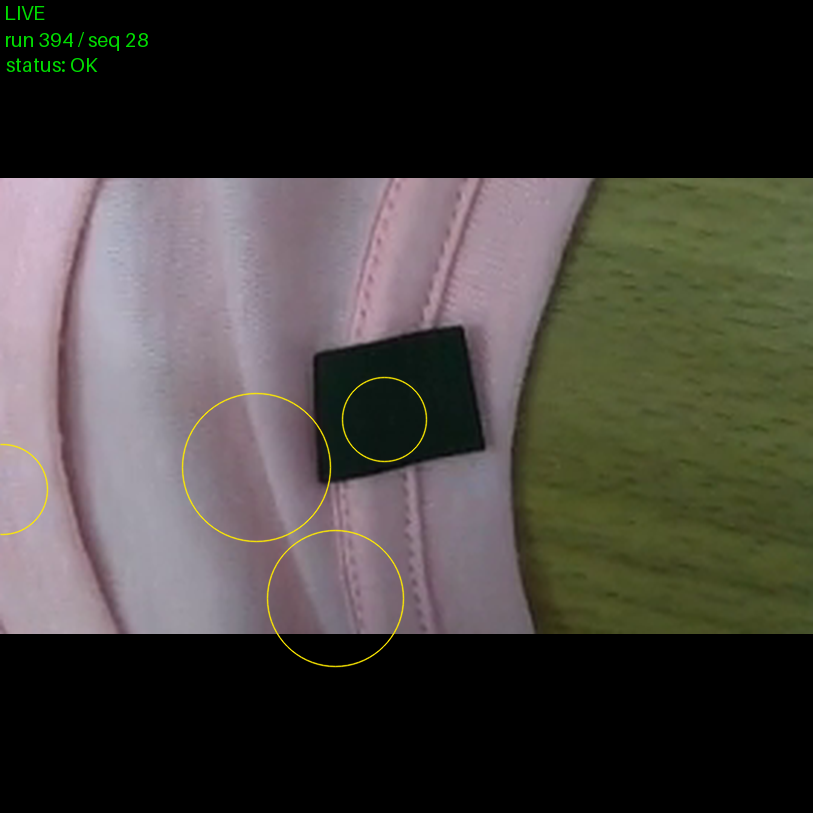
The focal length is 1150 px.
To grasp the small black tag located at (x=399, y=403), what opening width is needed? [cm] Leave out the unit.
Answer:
2.1
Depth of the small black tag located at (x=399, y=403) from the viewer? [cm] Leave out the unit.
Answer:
14.3
